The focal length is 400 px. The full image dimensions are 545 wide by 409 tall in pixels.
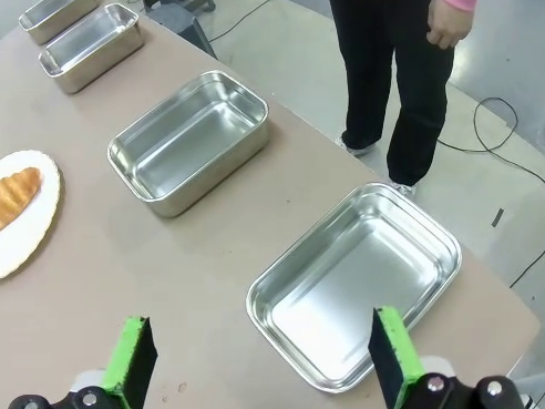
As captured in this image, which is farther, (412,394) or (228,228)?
(228,228)

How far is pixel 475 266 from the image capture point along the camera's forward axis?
38.5cm

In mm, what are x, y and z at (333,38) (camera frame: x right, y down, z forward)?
(331, -865, 1955)

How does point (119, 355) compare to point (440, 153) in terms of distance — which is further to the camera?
point (440, 153)

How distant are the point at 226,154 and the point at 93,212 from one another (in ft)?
0.648

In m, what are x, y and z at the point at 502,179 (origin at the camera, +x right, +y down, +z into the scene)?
(0.917, -0.104, 1.412)

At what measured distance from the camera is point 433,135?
1.147 meters

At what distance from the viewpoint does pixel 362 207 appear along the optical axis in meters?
0.405

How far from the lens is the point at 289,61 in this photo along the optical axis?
1912mm

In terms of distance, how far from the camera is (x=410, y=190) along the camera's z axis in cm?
139.9

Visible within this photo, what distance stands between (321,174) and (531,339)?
302mm

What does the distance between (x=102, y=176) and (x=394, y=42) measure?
0.757 metres

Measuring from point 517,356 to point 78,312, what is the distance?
48.7cm

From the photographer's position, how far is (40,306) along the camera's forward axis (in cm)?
42.7

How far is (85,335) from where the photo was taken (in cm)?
40.2

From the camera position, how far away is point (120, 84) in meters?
0.605

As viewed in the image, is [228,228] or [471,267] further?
[228,228]
